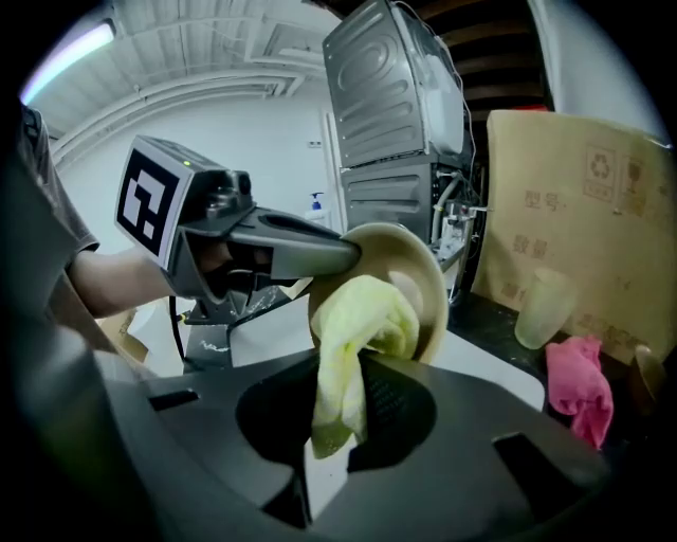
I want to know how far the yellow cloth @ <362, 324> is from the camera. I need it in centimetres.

around 8.2 cm

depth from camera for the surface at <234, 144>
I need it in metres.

around 1.401 m

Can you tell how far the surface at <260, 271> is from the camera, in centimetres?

around 11.1 cm

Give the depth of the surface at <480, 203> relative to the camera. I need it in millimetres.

around 737 mm

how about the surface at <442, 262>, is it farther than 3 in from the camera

yes

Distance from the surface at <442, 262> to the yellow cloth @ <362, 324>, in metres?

around 0.135 m

